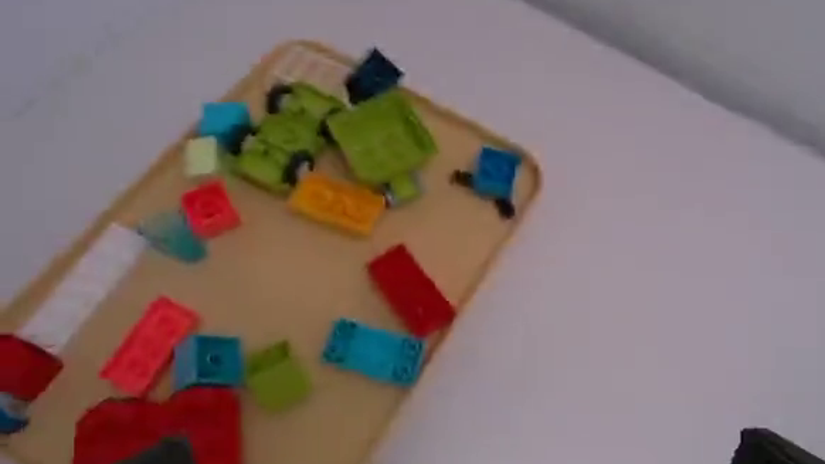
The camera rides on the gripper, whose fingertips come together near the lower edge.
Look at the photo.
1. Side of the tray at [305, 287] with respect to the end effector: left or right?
left
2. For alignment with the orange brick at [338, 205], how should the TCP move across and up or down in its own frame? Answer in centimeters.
left 9.6 cm; down 7.2 cm
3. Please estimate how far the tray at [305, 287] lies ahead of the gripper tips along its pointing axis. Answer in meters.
0.285 m
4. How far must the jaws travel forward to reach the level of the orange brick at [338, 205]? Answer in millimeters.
321 mm
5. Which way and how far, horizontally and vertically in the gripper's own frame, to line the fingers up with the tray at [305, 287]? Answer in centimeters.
left 11.8 cm; down 12.3 cm
